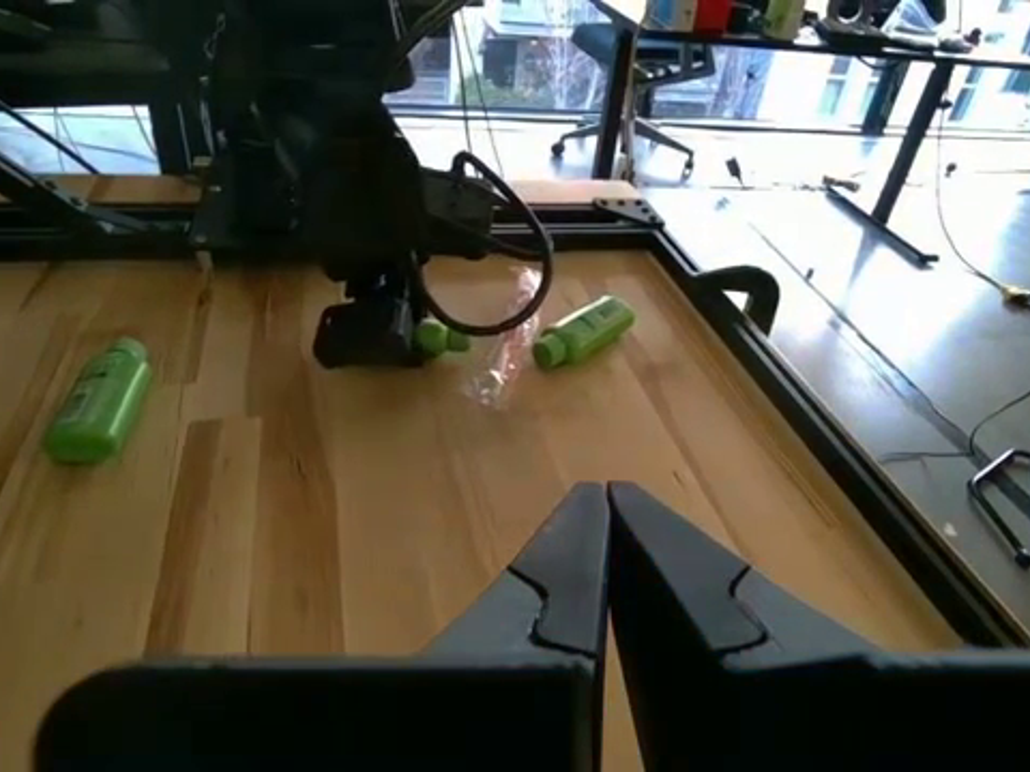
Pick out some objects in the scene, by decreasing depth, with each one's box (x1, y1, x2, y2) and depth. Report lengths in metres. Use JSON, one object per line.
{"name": "office chair", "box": [551, 24, 715, 176], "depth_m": 3.257}
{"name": "green bottle", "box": [534, 296, 635, 371], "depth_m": 0.546}
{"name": "clear plastic bag", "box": [466, 268, 541, 407], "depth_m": 0.528}
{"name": "green bottle", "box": [43, 339, 152, 463], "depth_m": 0.404}

